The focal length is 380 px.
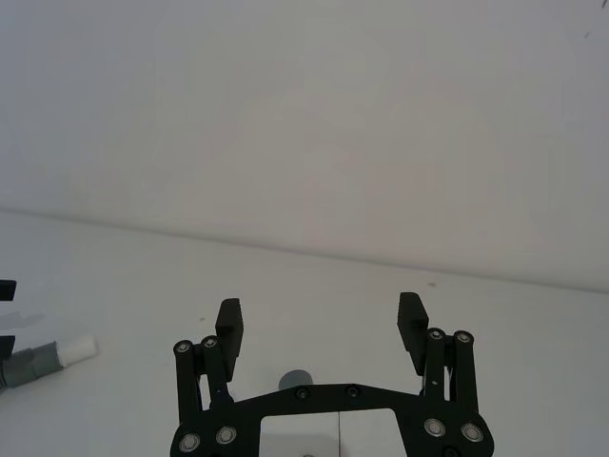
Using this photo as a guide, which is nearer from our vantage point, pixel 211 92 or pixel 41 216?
pixel 211 92

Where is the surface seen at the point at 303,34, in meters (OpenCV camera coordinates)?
(-0.004, -0.222, 0.425)

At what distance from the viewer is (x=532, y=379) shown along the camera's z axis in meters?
0.317

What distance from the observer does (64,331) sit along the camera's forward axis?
1.192 feet

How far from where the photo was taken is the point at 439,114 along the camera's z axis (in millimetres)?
433

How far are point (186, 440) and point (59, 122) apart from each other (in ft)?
1.910

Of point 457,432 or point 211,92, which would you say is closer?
point 457,432

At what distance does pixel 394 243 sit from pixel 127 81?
1.385 ft

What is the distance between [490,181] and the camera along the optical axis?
455 millimetres

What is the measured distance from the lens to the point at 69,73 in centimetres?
50.0

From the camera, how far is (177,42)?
46.1 centimetres

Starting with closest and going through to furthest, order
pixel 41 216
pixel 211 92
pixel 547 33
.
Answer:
pixel 547 33 < pixel 211 92 < pixel 41 216

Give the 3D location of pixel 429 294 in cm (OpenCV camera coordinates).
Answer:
(13.9, 7.5, 42.2)

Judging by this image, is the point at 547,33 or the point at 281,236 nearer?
the point at 547,33

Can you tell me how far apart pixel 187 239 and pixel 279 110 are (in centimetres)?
22.8

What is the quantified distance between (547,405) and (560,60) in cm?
33.9

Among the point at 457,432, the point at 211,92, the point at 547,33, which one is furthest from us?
the point at 211,92

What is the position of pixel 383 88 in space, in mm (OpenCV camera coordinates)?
(89, -163, 433)

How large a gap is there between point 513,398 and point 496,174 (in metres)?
0.260

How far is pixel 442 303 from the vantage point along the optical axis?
0.408 meters

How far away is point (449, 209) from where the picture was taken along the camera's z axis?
481mm

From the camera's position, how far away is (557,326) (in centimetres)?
38.4

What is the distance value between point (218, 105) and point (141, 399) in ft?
1.160
